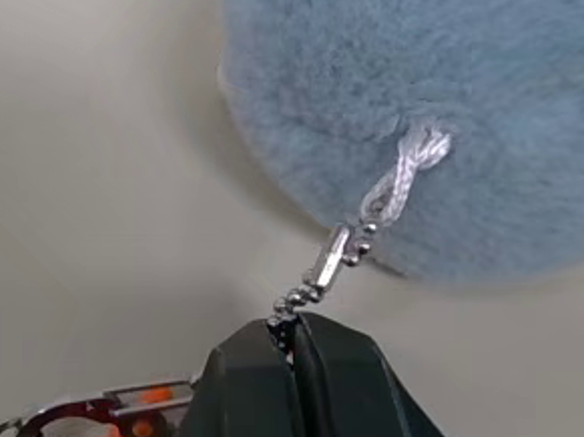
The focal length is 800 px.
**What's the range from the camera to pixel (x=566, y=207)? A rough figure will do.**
0.10 metres

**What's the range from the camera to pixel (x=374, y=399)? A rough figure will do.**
0.07 metres

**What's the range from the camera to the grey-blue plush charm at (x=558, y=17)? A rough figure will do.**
0.09 metres

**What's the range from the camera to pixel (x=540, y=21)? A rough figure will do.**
0.09 metres

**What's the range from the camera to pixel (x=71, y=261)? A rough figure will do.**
0.11 metres

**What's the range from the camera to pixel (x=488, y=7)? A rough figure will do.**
0.09 metres

